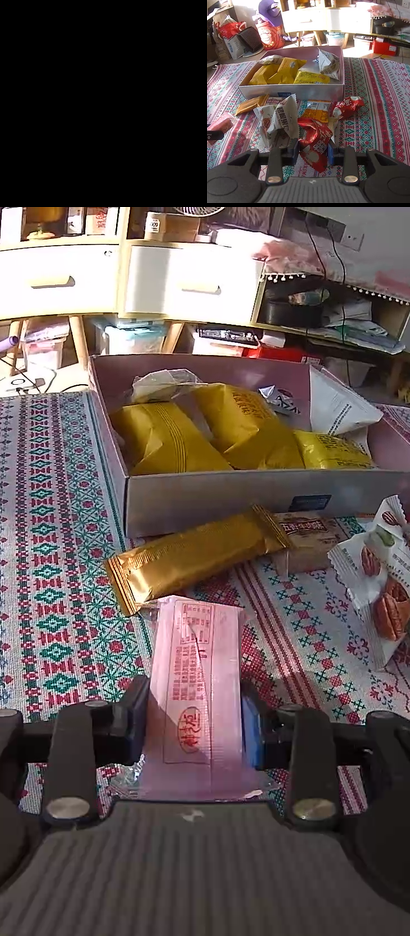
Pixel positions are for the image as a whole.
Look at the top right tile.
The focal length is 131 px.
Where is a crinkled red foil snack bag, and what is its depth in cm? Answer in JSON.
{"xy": [316, 141], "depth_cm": 12.3}
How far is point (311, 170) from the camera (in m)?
0.19
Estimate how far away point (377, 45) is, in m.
0.96
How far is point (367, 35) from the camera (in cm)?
94.9
